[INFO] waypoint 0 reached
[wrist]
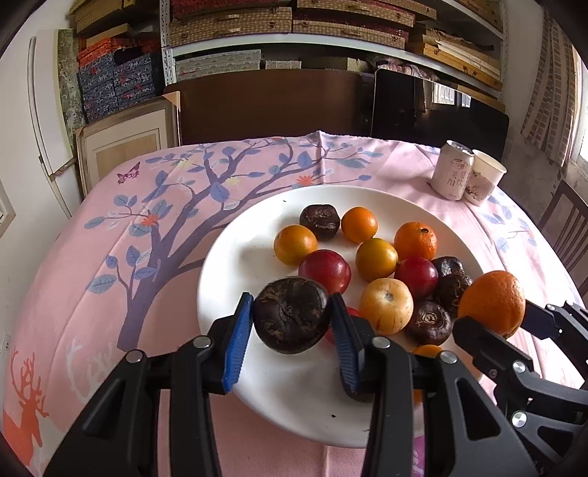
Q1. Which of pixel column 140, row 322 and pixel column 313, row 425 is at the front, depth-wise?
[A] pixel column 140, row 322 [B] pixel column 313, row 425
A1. [B] pixel column 313, row 425

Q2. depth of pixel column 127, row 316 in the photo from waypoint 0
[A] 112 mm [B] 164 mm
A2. [B] 164 mm

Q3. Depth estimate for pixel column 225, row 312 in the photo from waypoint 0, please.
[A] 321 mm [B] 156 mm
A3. [B] 156 mm

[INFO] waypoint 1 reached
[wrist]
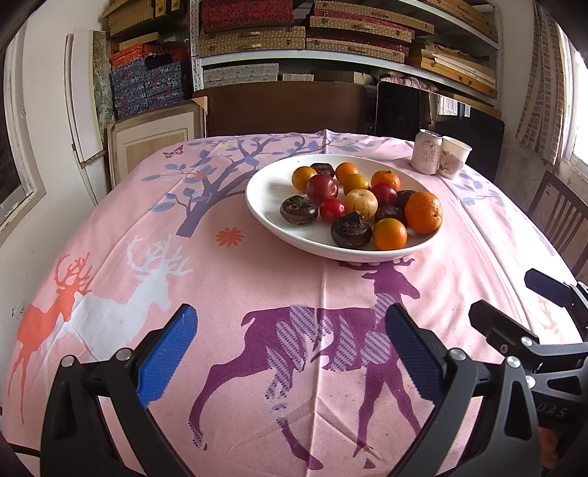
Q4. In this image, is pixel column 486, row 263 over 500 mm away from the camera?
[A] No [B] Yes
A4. [A] No

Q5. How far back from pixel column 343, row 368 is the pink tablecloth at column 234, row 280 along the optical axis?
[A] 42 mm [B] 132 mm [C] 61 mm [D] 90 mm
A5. [C] 61 mm

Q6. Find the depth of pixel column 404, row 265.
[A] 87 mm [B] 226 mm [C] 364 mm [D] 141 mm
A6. [B] 226 mm

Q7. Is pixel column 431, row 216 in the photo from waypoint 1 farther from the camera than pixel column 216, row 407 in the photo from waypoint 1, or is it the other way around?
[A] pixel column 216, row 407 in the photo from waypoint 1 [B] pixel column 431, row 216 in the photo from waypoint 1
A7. [B] pixel column 431, row 216 in the photo from waypoint 1

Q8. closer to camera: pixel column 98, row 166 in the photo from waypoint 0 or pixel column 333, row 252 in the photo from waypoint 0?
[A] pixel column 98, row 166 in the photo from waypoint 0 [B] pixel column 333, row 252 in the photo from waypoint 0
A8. [B] pixel column 333, row 252 in the photo from waypoint 0

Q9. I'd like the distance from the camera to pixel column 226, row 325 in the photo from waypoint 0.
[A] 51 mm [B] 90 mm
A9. [B] 90 mm

